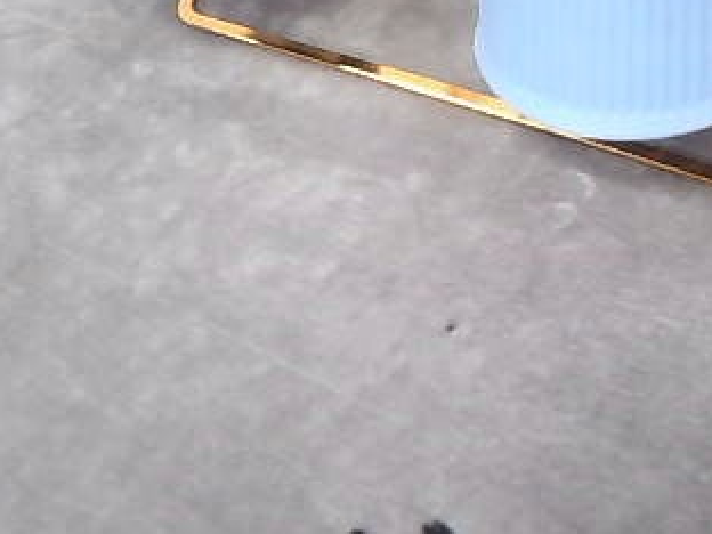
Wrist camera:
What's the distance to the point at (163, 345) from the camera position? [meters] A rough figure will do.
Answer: 0.30 m
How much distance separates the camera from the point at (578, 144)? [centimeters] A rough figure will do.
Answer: 30 cm
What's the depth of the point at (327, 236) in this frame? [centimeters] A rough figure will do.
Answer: 31 cm
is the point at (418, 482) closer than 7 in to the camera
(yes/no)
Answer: No
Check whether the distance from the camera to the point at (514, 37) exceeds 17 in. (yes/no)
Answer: No
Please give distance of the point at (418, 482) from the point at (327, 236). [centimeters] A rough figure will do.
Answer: 9 cm
